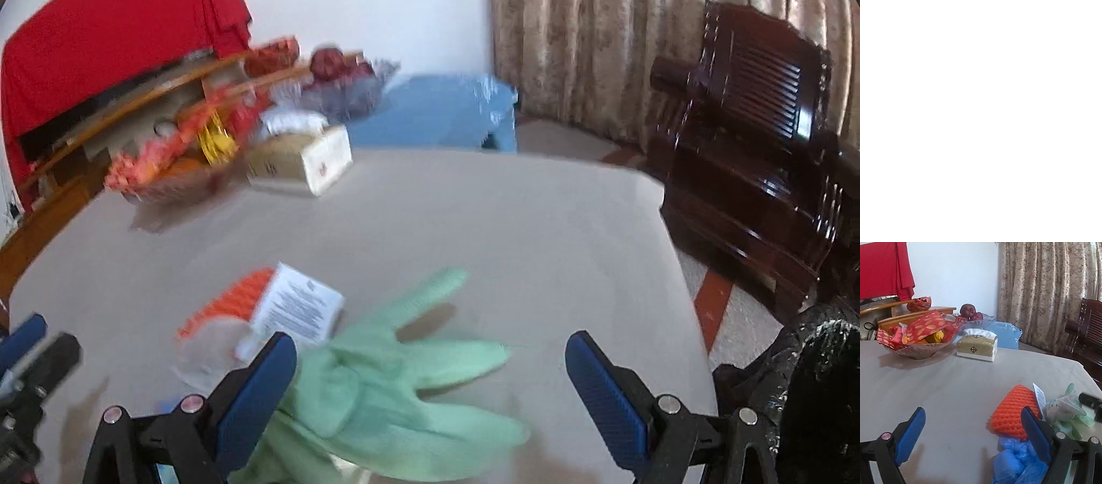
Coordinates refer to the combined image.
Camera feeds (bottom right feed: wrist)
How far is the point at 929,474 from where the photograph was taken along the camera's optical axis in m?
0.120

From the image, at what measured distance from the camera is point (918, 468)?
125mm

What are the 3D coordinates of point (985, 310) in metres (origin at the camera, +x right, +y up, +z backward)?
(0.089, 0.942, -2.307)

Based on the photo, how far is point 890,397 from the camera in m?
0.239

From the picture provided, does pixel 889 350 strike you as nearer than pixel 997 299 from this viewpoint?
Yes

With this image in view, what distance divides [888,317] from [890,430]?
1.211 metres

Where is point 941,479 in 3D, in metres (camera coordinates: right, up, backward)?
(-0.048, -0.146, -0.116)

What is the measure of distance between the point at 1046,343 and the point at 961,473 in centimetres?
214.1

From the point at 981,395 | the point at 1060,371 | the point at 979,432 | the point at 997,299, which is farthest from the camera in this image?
the point at 997,299

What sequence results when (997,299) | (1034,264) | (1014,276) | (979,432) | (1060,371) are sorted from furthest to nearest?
(997,299) → (1014,276) → (1034,264) → (1060,371) → (979,432)

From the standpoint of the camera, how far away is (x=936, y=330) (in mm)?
347

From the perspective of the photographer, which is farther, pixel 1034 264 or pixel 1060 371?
pixel 1034 264

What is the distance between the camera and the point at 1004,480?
10.2 centimetres

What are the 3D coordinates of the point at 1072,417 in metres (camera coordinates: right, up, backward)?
(0.131, -0.074, -0.147)

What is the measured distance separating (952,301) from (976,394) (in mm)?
1812

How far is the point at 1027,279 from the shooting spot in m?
1.802

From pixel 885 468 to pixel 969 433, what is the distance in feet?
0.548

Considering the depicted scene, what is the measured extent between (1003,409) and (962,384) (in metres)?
0.133

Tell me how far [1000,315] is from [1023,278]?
0.851m

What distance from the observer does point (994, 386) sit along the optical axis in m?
0.302

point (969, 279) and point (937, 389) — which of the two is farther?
point (969, 279)

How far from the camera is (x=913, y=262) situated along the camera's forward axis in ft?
3.672

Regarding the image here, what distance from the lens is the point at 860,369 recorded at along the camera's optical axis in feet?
1.062
